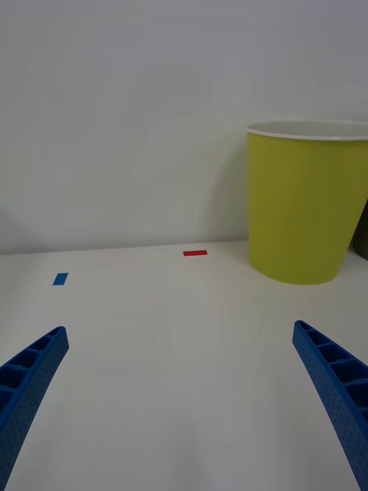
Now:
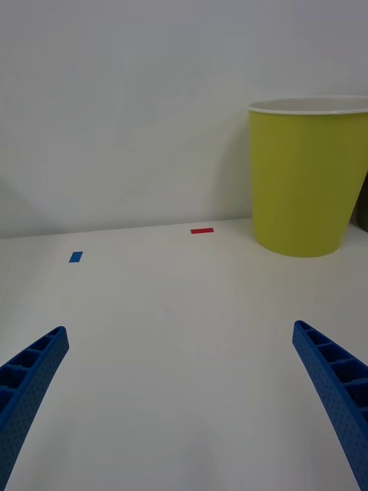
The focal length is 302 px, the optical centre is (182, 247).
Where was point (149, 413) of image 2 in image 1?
[135, 470]
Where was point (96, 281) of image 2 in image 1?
[81, 307]
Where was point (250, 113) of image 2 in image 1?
[248, 134]
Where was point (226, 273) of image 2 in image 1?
[221, 301]
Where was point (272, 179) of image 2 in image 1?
[270, 204]
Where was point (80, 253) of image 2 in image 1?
[66, 275]
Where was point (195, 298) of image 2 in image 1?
[187, 328]
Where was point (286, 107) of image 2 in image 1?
[283, 129]
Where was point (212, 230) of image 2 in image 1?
[206, 252]
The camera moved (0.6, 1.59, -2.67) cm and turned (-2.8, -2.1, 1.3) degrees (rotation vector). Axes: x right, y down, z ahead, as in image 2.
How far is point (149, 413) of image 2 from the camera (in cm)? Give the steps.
Same point in image 1: (135, 470)
Lens distortion: small
Without the rotation = (135, 470) rotated by (2.8, 2.1, -1.3) degrees = (152, 448)
Shift in y = 448 − 413 = 35 px
Pixels from centre = 448 − 247 = 201 px
Depth = (focal length × move down − pixels from centre × move ahead) / shift = (302 × 1.59 − 201 × (-2.67)) / 35 = (480.18 − (-536.67)) / 35 = 1016.85 / 35 = 29.1 cm
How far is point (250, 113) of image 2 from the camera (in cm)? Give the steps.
Same point in image 1: (248, 134)
Lens distortion: small
Without the rotation = (248, 134) rotated by (2.8, 2.1, -1.3) degrees = (258, 114)
Shift in x = 258 − 250 = 8 px, too small to triangulate
Depth by eye ≈ 46.1 cm
